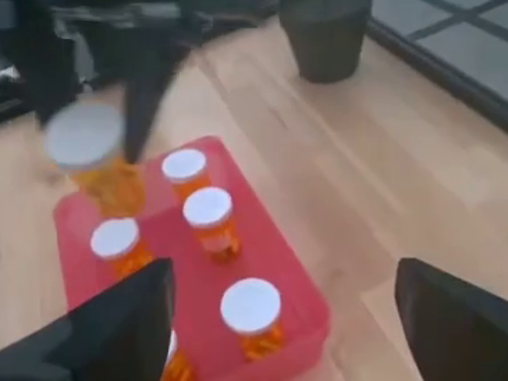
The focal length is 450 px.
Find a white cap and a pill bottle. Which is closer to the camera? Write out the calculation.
White cap: at (252, 299), depth ≈ 34.1 cm
Pill bottle: at (85, 128), depth ≈ 24.7 cm
Depths: 24.7 < 34.1
Answer: pill bottle
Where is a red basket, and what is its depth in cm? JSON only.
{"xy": [233, 378], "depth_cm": 31.4}
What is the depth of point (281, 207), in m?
0.485
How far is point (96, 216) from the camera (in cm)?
49.1
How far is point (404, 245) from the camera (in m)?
0.423
